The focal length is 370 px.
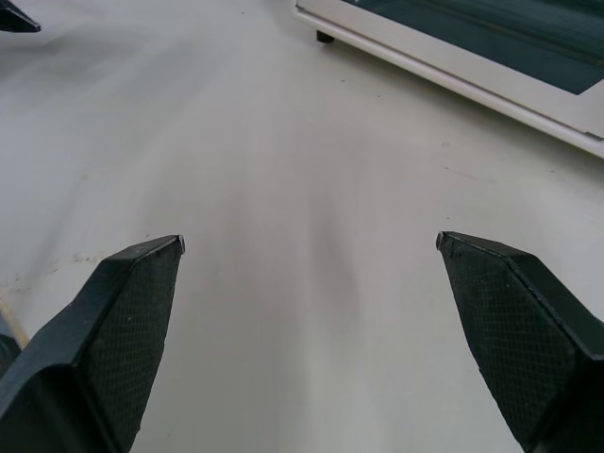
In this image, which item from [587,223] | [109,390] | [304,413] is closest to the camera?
[109,390]

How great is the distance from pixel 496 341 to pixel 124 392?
2.84 inches

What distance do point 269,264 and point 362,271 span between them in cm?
4.8

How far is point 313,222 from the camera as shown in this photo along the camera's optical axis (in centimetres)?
21.1

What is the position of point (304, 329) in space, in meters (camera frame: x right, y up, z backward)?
(0.003, -0.047, -0.170)

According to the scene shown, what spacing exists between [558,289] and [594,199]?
0.644 ft

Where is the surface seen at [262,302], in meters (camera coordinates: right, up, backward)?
(-0.016, -0.037, -0.178)

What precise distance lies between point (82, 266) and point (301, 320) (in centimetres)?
11.8

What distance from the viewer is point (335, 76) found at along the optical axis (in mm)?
298

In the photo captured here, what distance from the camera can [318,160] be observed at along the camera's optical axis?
0.789 ft

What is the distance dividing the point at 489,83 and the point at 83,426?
26.5 centimetres

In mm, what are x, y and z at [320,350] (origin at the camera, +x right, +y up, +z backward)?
(10, -55, -163)

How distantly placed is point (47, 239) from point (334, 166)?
6.75 inches

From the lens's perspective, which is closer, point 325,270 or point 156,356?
point 156,356

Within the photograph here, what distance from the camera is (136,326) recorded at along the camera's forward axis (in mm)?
70

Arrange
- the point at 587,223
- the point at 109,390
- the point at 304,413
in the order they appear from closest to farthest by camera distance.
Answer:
the point at 109,390
the point at 304,413
the point at 587,223

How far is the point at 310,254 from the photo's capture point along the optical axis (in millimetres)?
197

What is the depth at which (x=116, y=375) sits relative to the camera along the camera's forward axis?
6.4cm

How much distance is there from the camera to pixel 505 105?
0.237 meters

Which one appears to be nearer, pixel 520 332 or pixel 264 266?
pixel 520 332

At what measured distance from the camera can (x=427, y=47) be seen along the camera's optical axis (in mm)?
248

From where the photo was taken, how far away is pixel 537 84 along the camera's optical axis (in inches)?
8.60

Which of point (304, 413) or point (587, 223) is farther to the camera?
point (587, 223)
